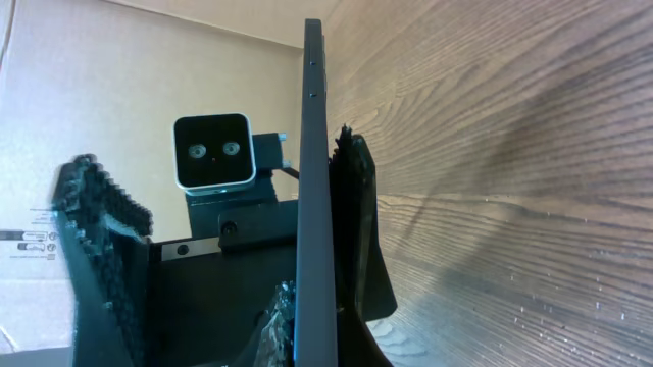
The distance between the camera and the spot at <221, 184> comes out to 17 centimetres.
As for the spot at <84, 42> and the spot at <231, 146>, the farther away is the spot at <84, 42>.
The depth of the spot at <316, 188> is 9 centimetres.
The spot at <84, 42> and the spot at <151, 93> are 18 centimetres apart.
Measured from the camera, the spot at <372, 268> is 14 centimetres away.
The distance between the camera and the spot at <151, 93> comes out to 83 centimetres.
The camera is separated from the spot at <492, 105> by 28 centimetres.
